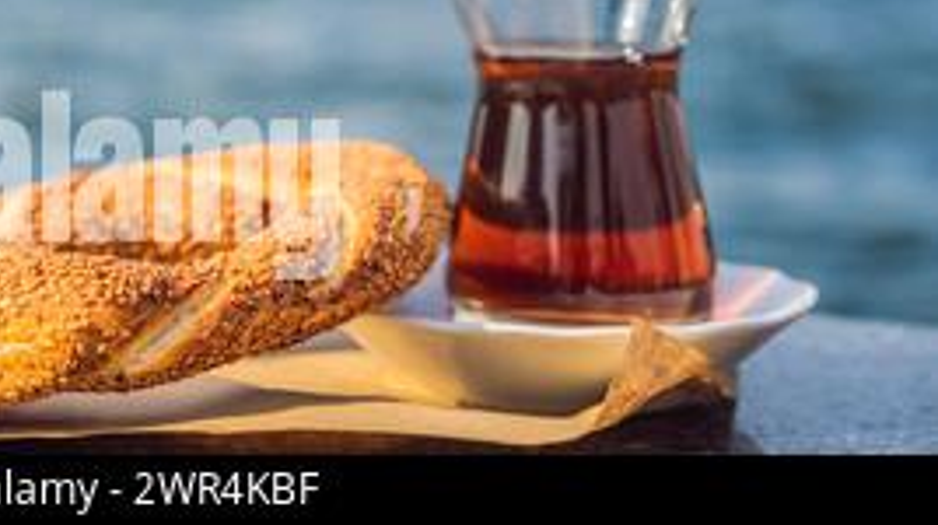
Input: Distance of the clear glass at x=579, y=148 relative to the round bread ring at x=103, y=288? Round it.
Output: About 14 centimetres apart.
Input: Distance from the white saucer at x=558, y=348 to the brown paper wrapper at x=218, y=411? Round it.
Output: Looks like 8 centimetres.
Input: Okay, and how long is the white saucer? Round it.
Output: That's around 11 centimetres.
Input: From this vantage point, how far off is the white saucer? Round it.
Output: I'd say 73 centimetres.
